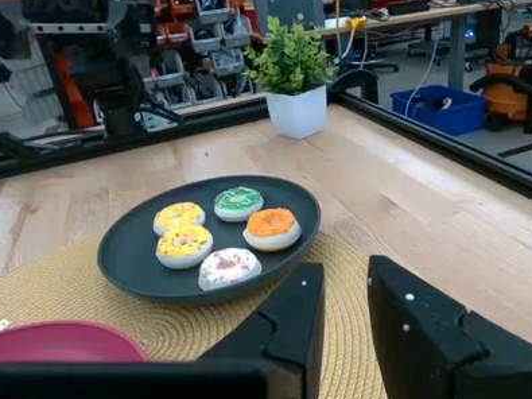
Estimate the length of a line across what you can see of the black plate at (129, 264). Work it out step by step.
Physical span ≈ 18.8 cm
Opposite edges: (102, 268), (320, 213)
Span in the image = √((320 - 102)² + (268 - 213)²) = 225 px
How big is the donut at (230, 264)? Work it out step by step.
Physical span ≈ 4.5 cm
Opposite edges: (200, 275), (257, 258)
Span in the image = √((257 - 200)² + (275 - 258)²) = 59 px
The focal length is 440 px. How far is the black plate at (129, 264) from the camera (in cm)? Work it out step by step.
Distance = focal length × physical span / span in the image = 440 × 18.8 / 225 = 36.8 cm
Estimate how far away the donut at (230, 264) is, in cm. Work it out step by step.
Distance = focal length × physical span / span in the image = 440 × 4.5 / 59 = 33.6 cm
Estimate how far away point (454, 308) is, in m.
0.07
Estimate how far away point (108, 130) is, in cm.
67.8
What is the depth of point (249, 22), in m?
2.15
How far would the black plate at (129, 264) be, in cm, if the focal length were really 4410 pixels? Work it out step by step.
Distance = focal length × physical span / span in the image = 4410 × 18.8 / 225 = 368.5 cm
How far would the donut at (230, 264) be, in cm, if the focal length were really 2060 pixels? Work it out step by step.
Distance = focal length × physical span / span in the image = 2060 × 4.5 / 59 = 157.1 cm
